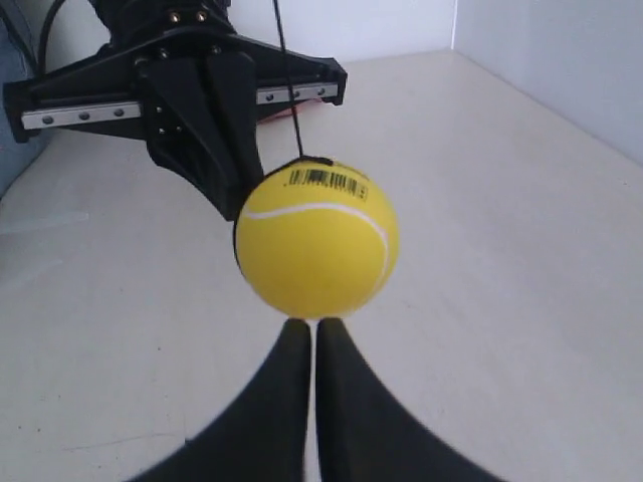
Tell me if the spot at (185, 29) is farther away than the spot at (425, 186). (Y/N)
N
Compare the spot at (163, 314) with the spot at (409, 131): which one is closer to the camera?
It looks like the spot at (163, 314) is nearer.
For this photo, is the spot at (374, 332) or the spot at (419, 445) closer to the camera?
The spot at (419, 445) is nearer.
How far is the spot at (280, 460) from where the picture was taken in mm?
Its depth is about 63 millimeters.
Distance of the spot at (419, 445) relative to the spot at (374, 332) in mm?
Somewhere around 294 millimeters.
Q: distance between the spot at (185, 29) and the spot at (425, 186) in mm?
338 millimeters
